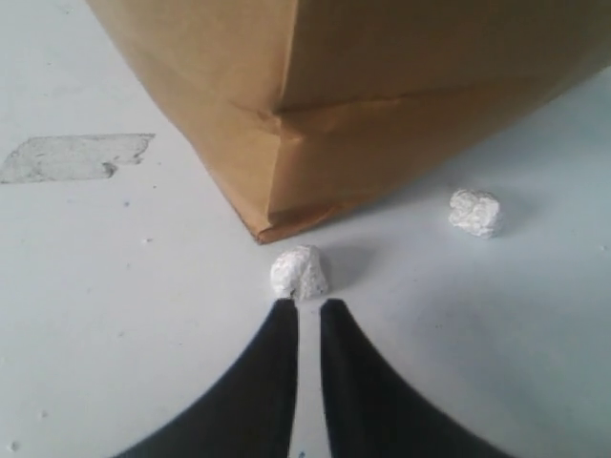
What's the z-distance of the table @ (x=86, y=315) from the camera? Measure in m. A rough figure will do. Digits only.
0.14
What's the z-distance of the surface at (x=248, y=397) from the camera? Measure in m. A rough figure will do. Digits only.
0.08
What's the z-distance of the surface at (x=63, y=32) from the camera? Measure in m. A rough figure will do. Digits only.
0.20
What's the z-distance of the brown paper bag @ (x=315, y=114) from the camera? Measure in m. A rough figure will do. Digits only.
0.11
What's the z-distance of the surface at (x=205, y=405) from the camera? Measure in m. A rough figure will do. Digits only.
0.08
